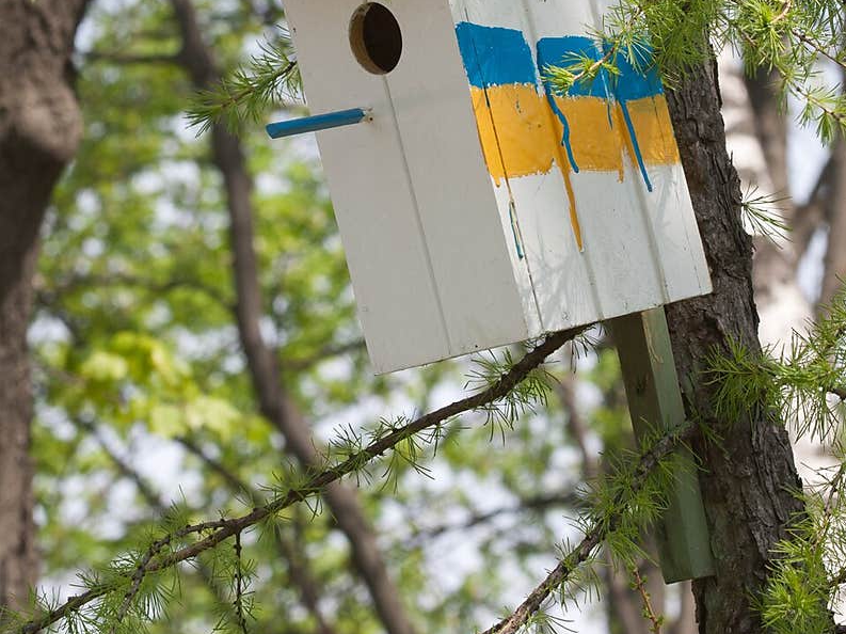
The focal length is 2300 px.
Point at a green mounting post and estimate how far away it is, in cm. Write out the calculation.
Location: (663, 414)
Opposite edges: (636, 314), (695, 577)
Apparent span = sqrt((695 - 636)^2 + (577 - 314)^2) = 270 px
True span ≈ 17.3 cm
Distance = focal length * true span / apparent span = 2300 * 17.3 / 270 = 147.4 cm
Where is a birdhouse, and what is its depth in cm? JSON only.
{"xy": [475, 121], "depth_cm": 135.9}
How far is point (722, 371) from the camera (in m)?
1.464
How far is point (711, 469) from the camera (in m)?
1.470
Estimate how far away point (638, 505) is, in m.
1.408
